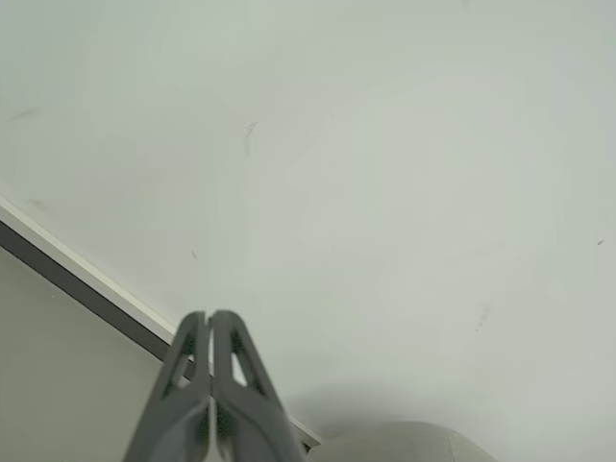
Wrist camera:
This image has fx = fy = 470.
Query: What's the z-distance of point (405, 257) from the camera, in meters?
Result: approx. 0.669 m
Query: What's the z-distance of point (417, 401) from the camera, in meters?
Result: approx. 0.827 m
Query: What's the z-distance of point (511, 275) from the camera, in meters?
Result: approx. 0.696 m
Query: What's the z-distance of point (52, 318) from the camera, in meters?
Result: approx. 0.608 m
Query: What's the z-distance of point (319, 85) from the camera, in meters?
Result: approx. 0.542 m
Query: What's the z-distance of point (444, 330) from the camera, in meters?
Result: approx. 0.743 m
